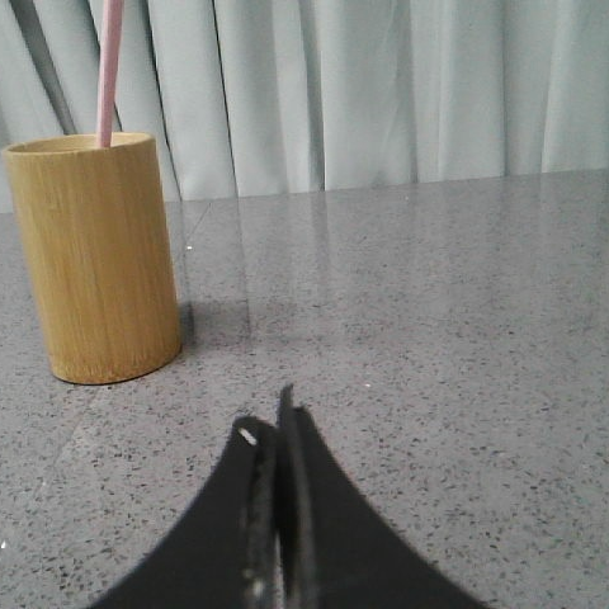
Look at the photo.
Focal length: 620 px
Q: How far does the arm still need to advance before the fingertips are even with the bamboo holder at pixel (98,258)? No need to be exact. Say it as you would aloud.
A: Twenty-one centimetres
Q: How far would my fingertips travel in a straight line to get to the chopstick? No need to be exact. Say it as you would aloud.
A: Twenty-three centimetres
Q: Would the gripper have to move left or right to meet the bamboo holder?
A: Left
